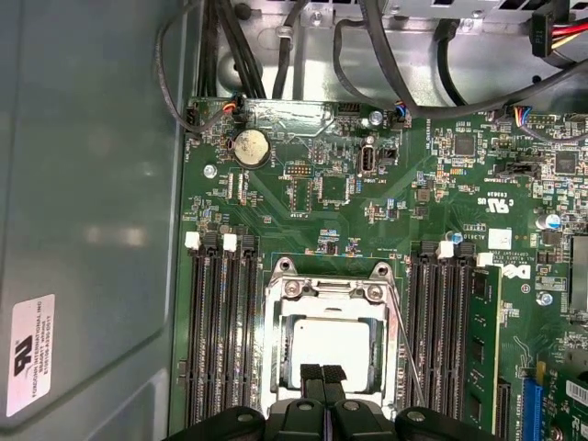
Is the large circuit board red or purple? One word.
Green

Report the depth value at the spot at pixel (330, 292).
20.3cm

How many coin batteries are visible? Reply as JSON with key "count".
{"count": 1}

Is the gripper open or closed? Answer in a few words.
Closed, or nearly so

